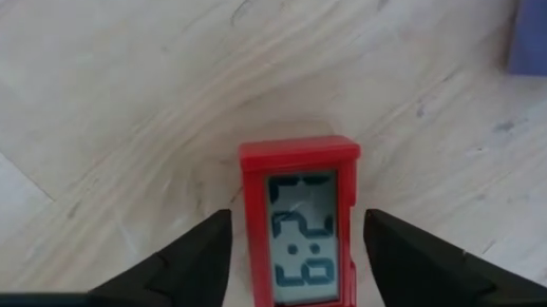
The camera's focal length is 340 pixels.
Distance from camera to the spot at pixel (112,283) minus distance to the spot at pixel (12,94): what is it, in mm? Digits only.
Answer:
-38
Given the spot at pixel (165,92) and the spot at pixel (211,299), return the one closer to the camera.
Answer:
spot at pixel (211,299)
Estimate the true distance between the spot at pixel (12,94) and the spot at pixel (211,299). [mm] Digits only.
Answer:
83
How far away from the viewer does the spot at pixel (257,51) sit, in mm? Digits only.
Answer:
101
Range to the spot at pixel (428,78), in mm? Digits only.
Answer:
107
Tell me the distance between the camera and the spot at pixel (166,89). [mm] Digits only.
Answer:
102
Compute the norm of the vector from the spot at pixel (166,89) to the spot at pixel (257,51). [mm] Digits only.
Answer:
29
